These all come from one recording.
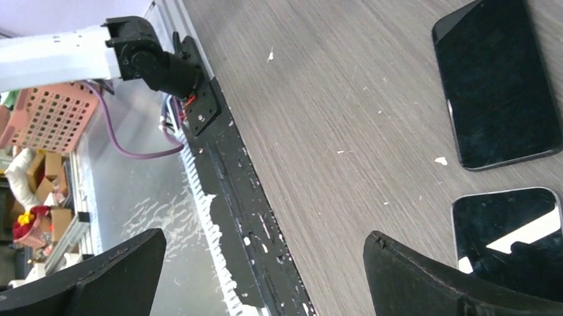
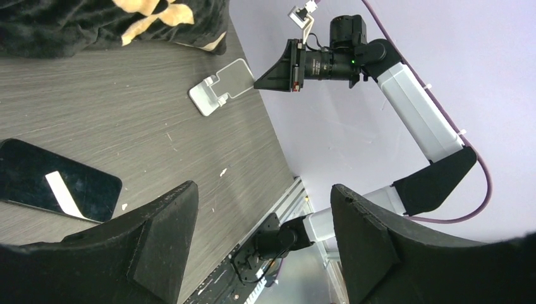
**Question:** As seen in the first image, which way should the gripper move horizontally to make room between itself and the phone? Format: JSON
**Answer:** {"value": "left"}

